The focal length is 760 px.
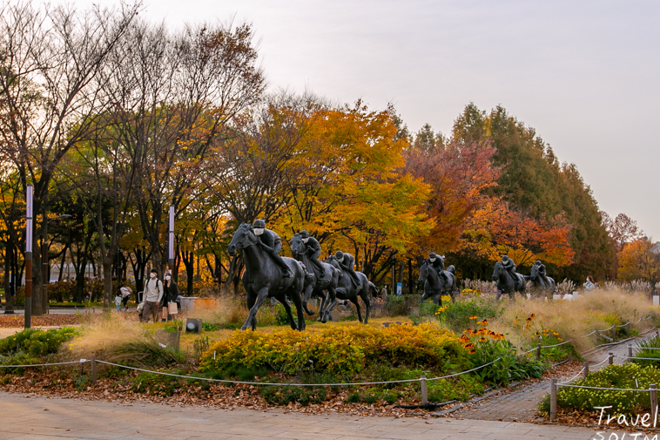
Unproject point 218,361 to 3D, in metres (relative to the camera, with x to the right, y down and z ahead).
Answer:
(-1.97, 2.48, 13.43)

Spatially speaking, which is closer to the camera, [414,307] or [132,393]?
[132,393]

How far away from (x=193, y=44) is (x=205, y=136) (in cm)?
378

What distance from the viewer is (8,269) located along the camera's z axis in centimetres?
4415

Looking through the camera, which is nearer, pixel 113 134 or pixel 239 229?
pixel 239 229

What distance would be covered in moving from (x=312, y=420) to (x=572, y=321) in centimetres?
1155

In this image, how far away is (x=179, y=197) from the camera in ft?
104

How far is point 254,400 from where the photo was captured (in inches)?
479

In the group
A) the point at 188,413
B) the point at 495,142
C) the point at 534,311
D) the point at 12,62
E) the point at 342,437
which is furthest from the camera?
the point at 495,142

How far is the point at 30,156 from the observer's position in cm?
2762

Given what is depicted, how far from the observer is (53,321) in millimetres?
29141

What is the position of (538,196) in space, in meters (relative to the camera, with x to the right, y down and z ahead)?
(16.51, -1.87, 60.20)

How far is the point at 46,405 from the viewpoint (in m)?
12.2

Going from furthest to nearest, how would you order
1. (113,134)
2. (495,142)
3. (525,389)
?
(495,142) > (113,134) > (525,389)

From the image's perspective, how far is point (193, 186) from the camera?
31.2 meters

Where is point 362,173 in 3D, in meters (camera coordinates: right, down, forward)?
(1.42, -2.01, 33.03)

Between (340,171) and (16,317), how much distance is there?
15.6m

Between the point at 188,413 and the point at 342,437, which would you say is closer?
the point at 342,437

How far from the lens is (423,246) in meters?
41.4

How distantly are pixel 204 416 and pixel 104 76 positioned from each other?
20913 millimetres

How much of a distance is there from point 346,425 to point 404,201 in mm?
23506

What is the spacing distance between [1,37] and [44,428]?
19.7m

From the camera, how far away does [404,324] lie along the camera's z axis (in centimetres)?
1512
